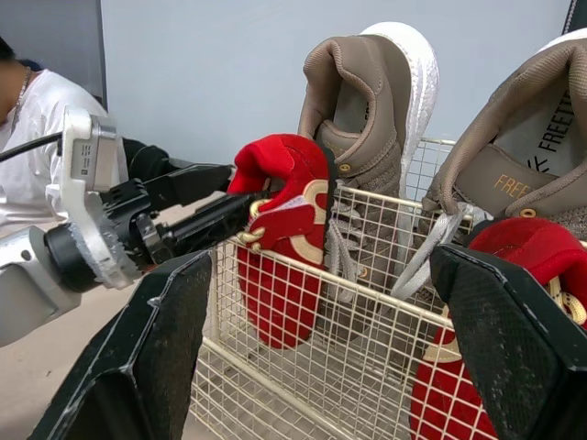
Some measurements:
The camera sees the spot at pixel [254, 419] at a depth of 11.0 inches.
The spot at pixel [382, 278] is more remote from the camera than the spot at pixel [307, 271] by 2.1 inches.
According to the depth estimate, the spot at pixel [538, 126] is 8.2 inches from the camera.
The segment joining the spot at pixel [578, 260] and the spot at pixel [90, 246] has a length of 9.1 inches.
